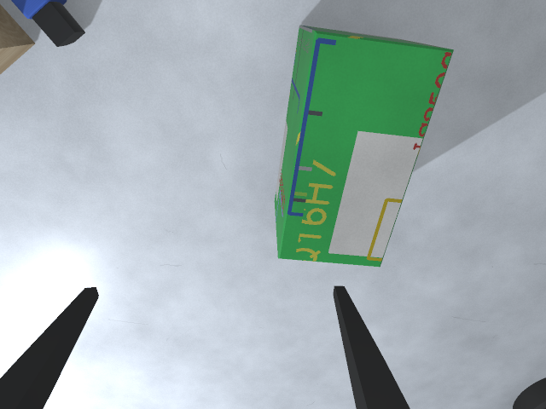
Which one is farther, camera-wise: the plug @ (52, 20) or the spot at pixel (469, 257)? Answer: The spot at pixel (469, 257).
In this picture, how far from the camera is the spot at pixel (466, 148)? Answer: About 22cm.
Of the spot at pixel (414, 188) and the box @ (351, 141), which one is farther from the camera? Answer: The spot at pixel (414, 188).
What's the camera's distance to the spot at pixel (277, 392)? Answer: About 34cm.
Which has the larger depth value, the spot at pixel (31, 125) or the spot at pixel (8, 351)? Answer: The spot at pixel (8, 351).
